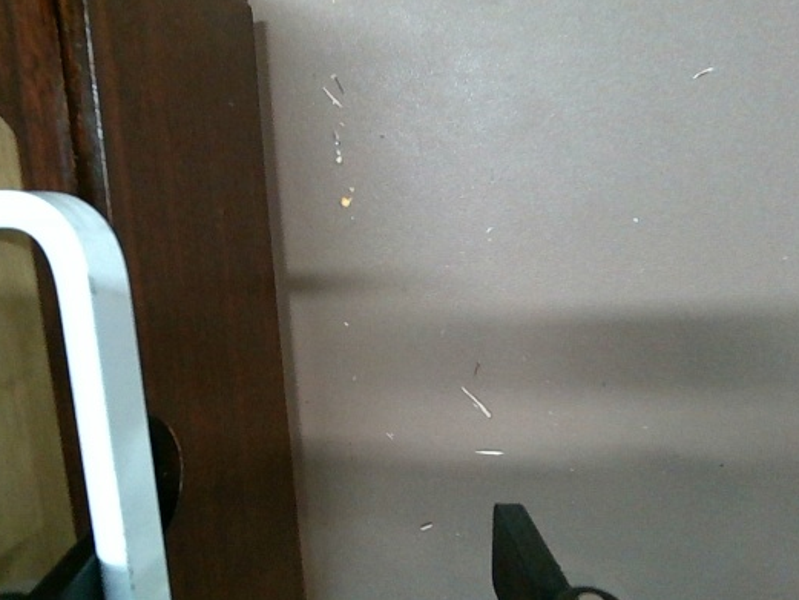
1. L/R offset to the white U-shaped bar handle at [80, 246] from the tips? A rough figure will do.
For the white U-shaped bar handle at [80, 246]: 4 centimetres to the left.
